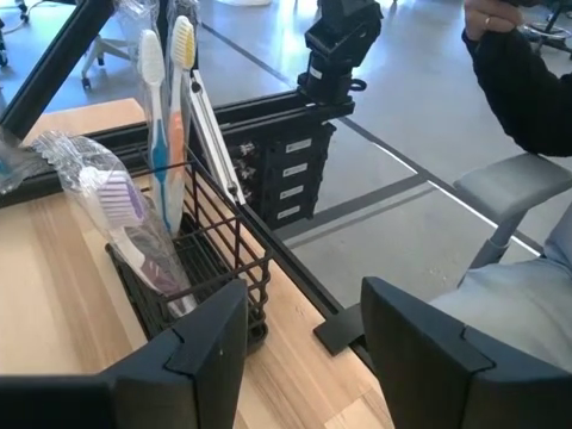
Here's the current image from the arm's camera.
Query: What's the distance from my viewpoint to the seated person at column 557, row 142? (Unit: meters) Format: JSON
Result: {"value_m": 0.599}
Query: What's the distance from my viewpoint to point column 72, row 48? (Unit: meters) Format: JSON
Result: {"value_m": 0.331}
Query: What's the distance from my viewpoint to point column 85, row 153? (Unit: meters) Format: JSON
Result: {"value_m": 0.120}
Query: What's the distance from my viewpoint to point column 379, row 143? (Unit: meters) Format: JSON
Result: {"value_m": 2.295}
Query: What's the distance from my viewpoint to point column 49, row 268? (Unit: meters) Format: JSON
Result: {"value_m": 0.325}
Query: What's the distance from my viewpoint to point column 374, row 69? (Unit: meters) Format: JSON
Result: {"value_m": 3.234}
